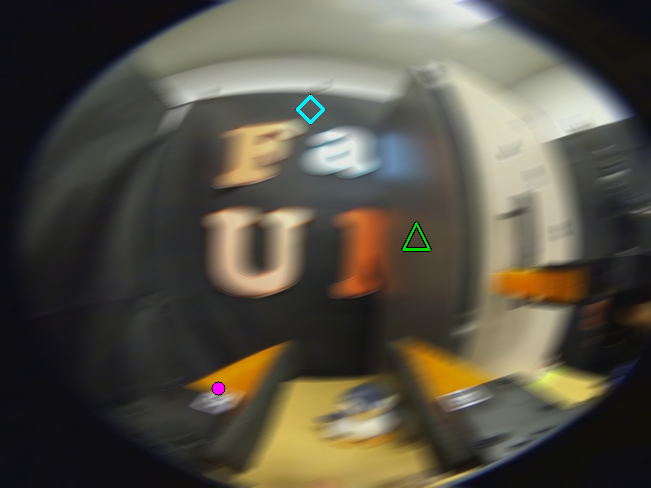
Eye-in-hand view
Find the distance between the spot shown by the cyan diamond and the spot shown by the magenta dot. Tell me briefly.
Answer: My estimate is 100.7 centimetres.
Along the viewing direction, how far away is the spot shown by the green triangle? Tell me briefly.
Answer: Somewhere near 36.8 centimetres.
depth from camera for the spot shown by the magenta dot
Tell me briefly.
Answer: Somewhere near 7.7 centimetres.
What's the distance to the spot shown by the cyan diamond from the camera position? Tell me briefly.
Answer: About 76.3 centimetres.
